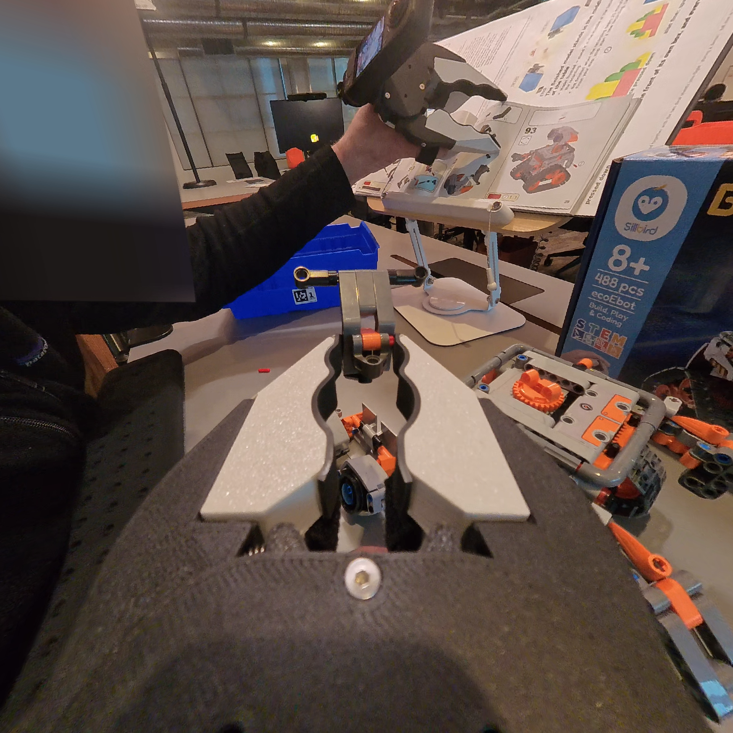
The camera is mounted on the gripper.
The blue kit box located at [635, 257] appears at a camera distance of 0.248 m.
The camera sees the table located at [221, 376] at a depth of 0.428 m.
Looking at the black axle located at [317, 274] and the tiny red pin located at [263, 370], the one further back is the tiny red pin.
Comparing how far the white stand located at [448, 208] and point [29, 379] are from the camera, the nearer is point [29, 379].
Point [36, 343] is at a depth of 0.259 m.
Point [434, 219] is at a depth of 0.433 m.
The camera sees point [503, 460] at a depth of 0.075 m.
